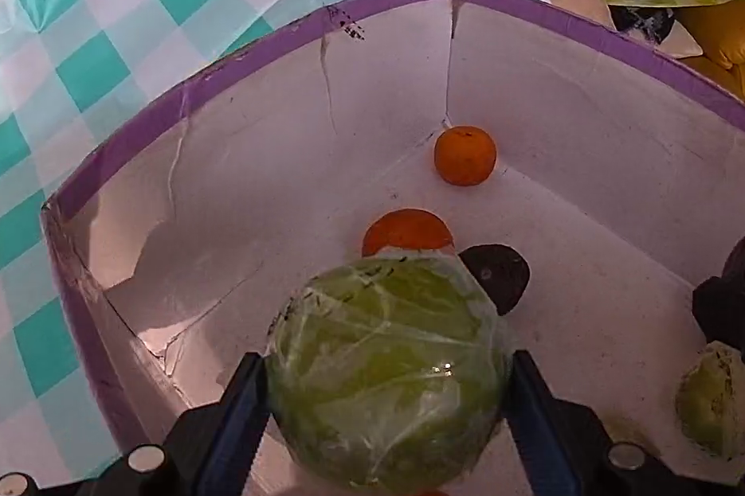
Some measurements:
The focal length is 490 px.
To grasp the green fruit at 384,358, what opening width is needed?
Answer:
5.1 centimetres.
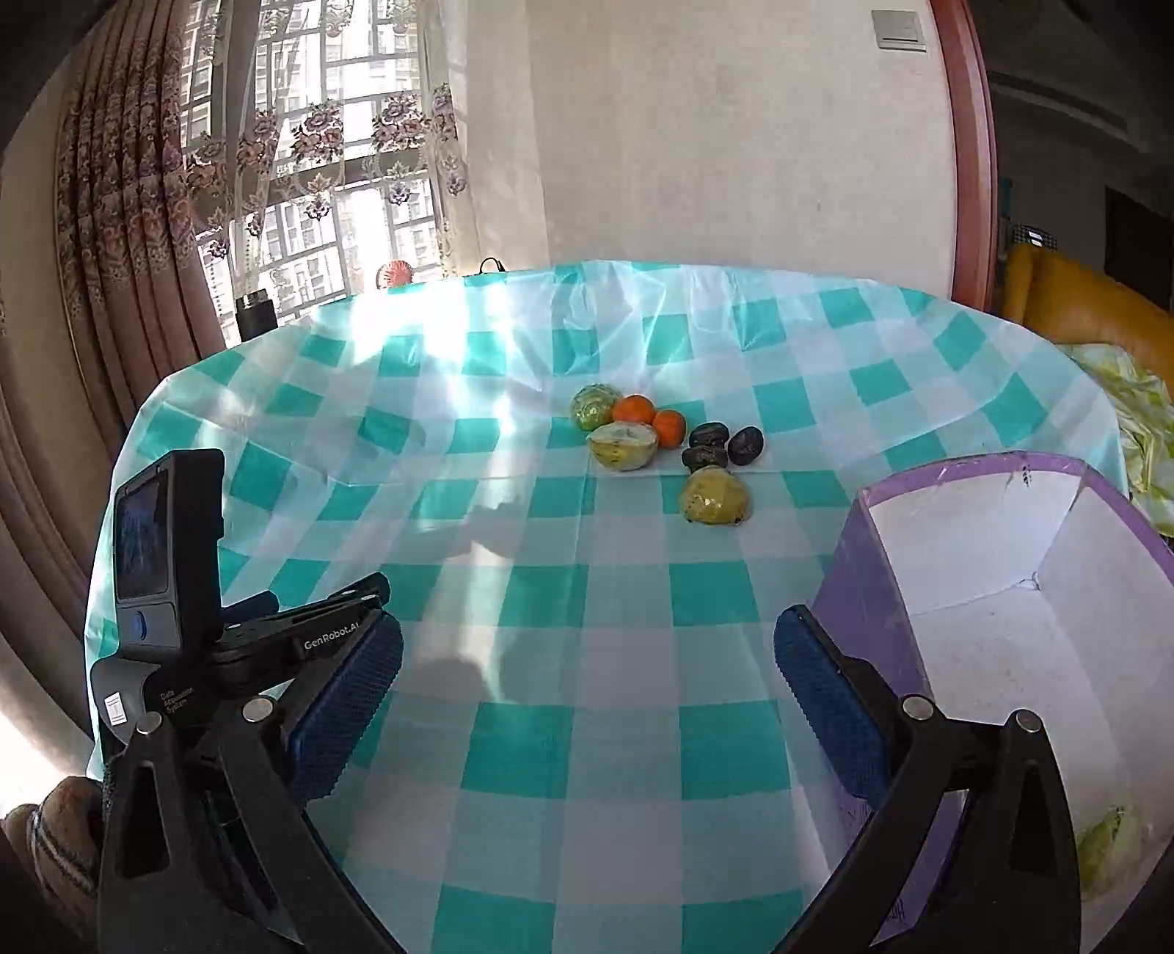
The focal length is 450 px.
To grasp the cut yellow-green fruit at 621,445, what opening width is needed?
Answer:
6.0 centimetres.
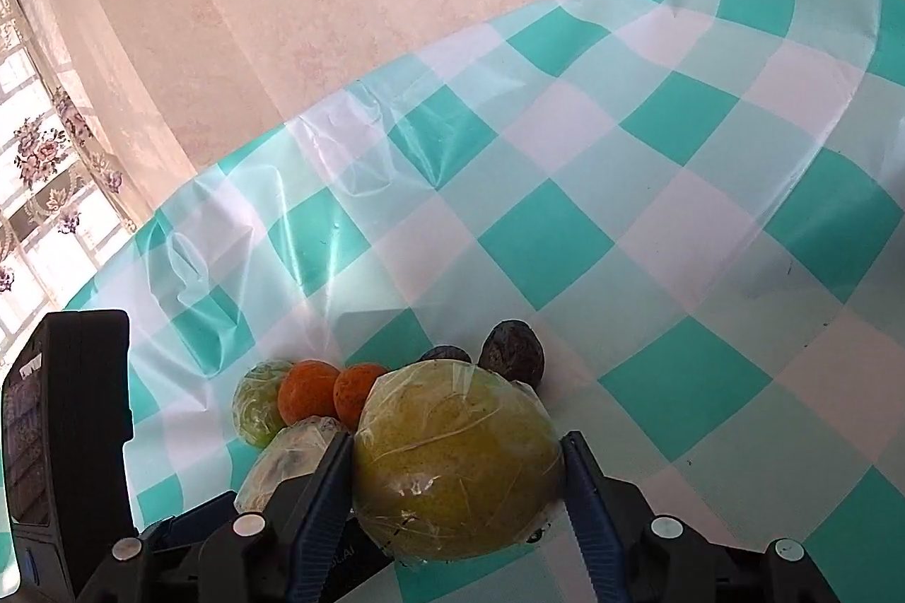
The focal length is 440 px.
To grasp the yellow-green fruit at 457,457, what opening width is needed?
Answer:
5.3 centimetres.
